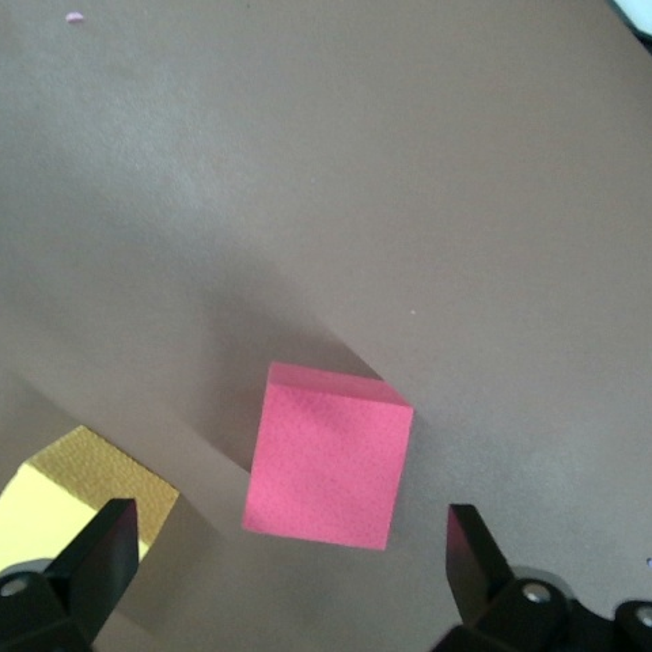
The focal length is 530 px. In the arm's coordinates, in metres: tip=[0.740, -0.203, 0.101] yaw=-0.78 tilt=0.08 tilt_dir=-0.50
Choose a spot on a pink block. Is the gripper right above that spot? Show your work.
Pink block: pixel (329, 458)
Going straight down, the gripper lands at: (291, 480)
Error right in the picture ≈ 0.016 m
Error up in the picture ≈ 0.008 m
Picture right, in the arm's axes = (cos(yaw), sin(yaw)) = (cos(-0.78), sin(-0.78)) = (0.711, -0.703)
Picture up, in the arm's axes = (-sin(yaw), cos(yaw)) = (0.703, 0.711)
Move = error right × picture right + error up × picture up = 0.016 × (0.711, -0.703) + 0.008 × (0.703, 0.711) = (0.017, -0.006) m
New position = tip + move = (0.740, -0.203) + (0.017, -0.006) = (0.757, -0.209) m
Length of the move = √(0.017² + (-0.006)²) = 0.018 m
Lined up (within 0.02 m)? 0.018 < 0.02, so yes
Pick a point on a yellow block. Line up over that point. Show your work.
Yellow block: pixel (64, 482)
Going straight down, the gripper lands at: (291, 480)
Error right in the picture ≈ -0.091 m
Error up in the picture ≈ 0.000 m
Picture right, in the arm's axes = (cos(yaw), sin(yaw)) = (cos(-0.78), sin(-0.78)) = (0.711, -0.703)
Picture up, in the arm's axes = (-sin(yaw), cos(yaw)) = (0.703, 0.711)
Move = error right × picture right + error up × picture up = -0.091 × (0.711, -0.703) + 0.000 × (0.703, 0.711) = (-0.065, 0.064) m
New position = tip + move = (0.740, -0.203) + (-0.065, 0.064) = (0.675, -0.139) m
Length of the move = √((-0.065)² + 0.064²) = 0.091 m
Lined up before the move (within 0.02 m)? 0.091 ≥ 0.02, so no
